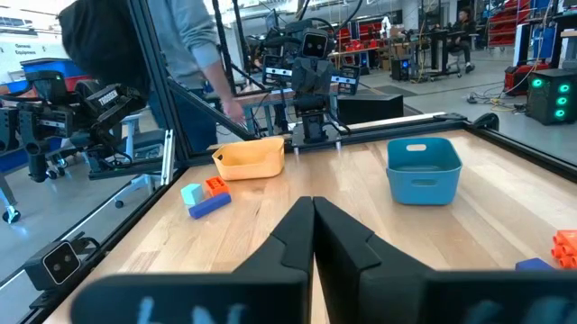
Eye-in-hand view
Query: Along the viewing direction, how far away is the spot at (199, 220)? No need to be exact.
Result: About 50 centimeters from the camera.
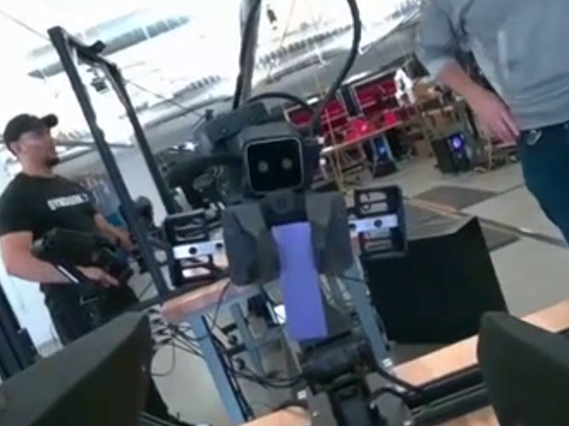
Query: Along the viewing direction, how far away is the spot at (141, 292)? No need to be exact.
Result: About 216 centimeters from the camera.
